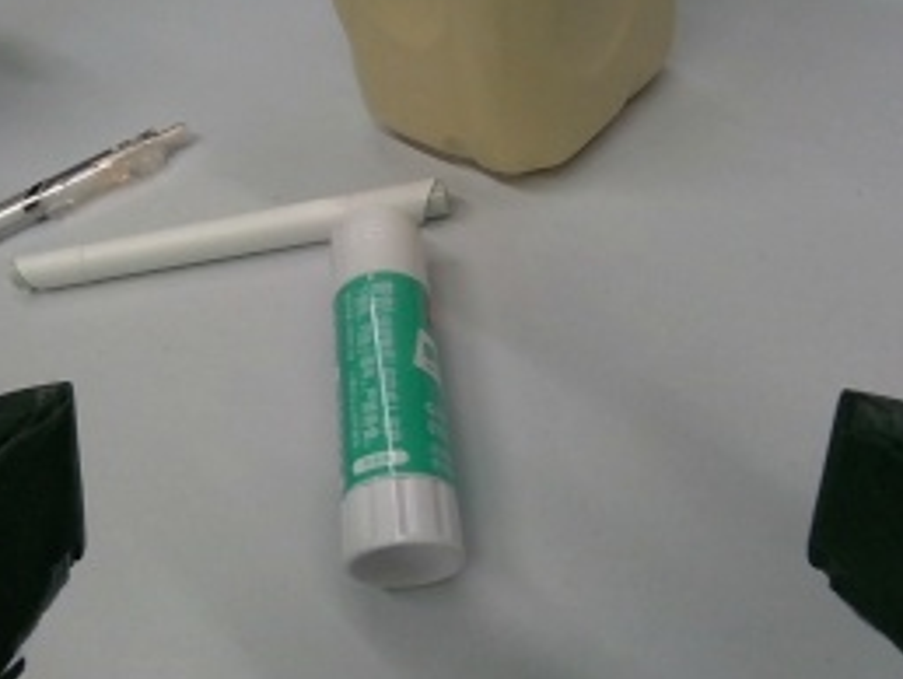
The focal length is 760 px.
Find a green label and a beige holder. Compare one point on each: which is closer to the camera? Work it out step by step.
Green label: at (397, 428), depth: about 16.0 cm
Beige holder: at (509, 26), depth: about 18.4 cm
Depths: 16.0 < 18.4
Answer: green label
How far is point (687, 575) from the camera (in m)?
0.150
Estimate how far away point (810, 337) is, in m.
0.175
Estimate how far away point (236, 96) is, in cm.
30.0
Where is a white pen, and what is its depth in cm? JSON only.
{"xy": [127, 162], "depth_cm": 28.1}
